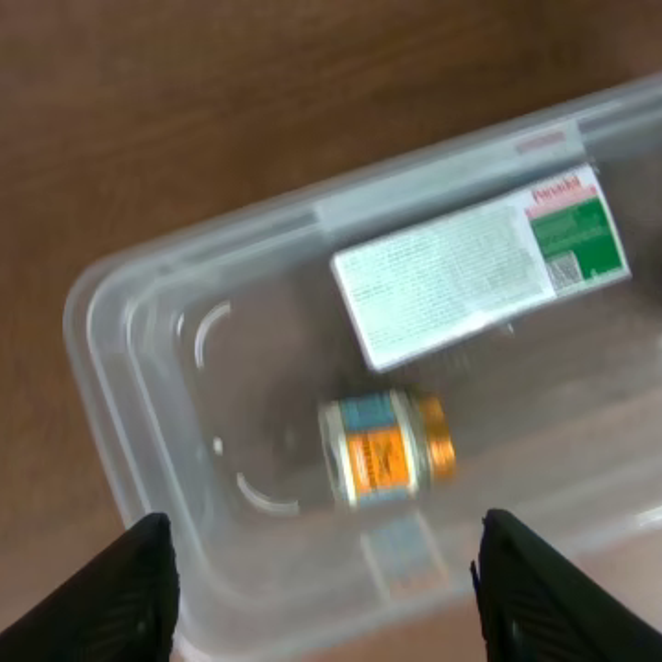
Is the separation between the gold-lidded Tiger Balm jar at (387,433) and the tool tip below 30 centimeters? yes
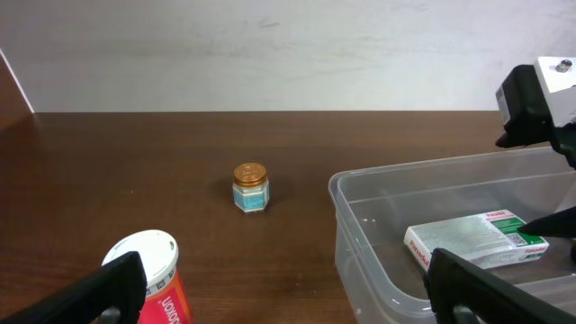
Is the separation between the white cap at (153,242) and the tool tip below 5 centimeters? no
